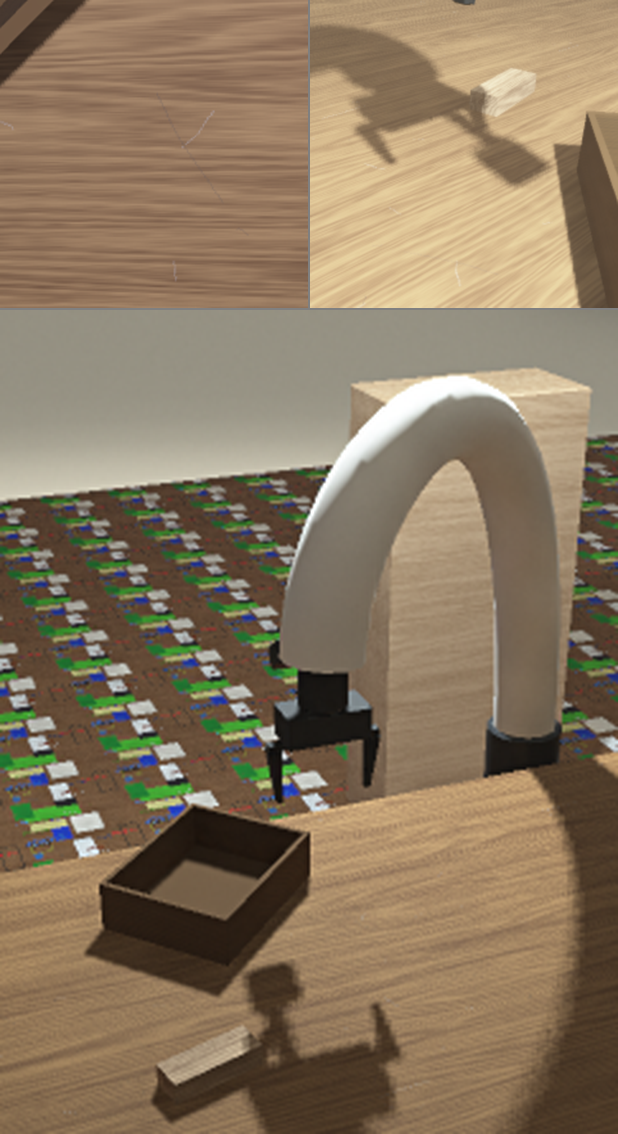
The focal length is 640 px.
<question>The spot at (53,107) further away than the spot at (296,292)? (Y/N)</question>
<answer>N</answer>
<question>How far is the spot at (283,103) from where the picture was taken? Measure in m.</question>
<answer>0.245</answer>
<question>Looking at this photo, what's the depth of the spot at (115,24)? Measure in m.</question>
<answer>0.228</answer>
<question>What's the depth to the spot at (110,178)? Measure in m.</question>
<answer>0.258</answer>
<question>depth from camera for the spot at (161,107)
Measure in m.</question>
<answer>0.244</answer>
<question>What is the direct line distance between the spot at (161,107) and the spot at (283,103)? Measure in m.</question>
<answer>0.045</answer>
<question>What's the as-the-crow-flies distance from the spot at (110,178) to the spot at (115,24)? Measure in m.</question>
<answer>0.063</answer>
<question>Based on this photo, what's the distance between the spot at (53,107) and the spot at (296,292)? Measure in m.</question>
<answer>0.139</answer>
